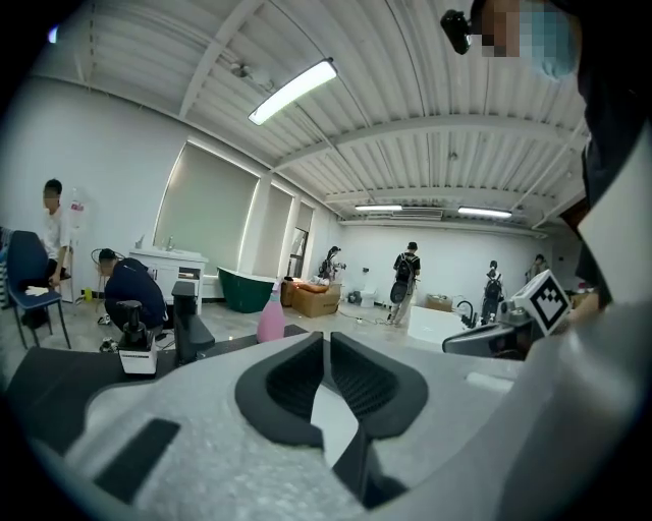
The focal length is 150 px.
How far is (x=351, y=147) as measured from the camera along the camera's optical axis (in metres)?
2.188

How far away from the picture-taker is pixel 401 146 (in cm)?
190.4

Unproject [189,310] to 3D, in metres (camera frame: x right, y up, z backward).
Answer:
(-0.278, -0.109, -0.244)

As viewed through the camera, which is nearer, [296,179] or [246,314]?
[246,314]

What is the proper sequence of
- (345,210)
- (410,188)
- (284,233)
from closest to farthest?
(410,188) → (284,233) → (345,210)

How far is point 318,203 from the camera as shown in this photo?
4394 mm

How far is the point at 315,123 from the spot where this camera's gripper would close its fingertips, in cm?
230.7

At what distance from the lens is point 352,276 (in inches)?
199.49

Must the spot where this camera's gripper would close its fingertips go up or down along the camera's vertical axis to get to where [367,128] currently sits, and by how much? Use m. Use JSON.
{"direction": "up", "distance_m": 1.832}

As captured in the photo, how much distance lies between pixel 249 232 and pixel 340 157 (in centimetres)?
219.7

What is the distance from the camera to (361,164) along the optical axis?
8.509 ft

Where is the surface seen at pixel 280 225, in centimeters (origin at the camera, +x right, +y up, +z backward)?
(-109.5, 78.4, -357.1)

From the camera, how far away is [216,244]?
2442 millimetres

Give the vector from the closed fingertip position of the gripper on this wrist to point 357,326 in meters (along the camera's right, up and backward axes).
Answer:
(0.549, -1.185, -2.505)

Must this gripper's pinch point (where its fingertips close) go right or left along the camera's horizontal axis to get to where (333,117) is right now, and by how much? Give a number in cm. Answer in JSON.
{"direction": "right", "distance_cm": 9.2}

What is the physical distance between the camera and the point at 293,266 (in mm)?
4433

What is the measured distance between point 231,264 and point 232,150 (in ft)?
7.171

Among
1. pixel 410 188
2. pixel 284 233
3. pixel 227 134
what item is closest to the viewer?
pixel 227 134

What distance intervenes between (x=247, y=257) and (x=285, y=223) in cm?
132.3

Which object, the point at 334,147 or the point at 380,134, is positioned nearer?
the point at 380,134

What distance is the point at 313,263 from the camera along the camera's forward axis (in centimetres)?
449.3

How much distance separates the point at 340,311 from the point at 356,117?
3553 mm

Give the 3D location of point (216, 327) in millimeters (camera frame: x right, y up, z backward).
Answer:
(-1389, -881, -1610)

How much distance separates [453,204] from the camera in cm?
301.8

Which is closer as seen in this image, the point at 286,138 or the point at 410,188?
the point at 286,138

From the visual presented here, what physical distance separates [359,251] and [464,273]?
3.231m

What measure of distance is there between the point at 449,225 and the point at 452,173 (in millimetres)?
1917
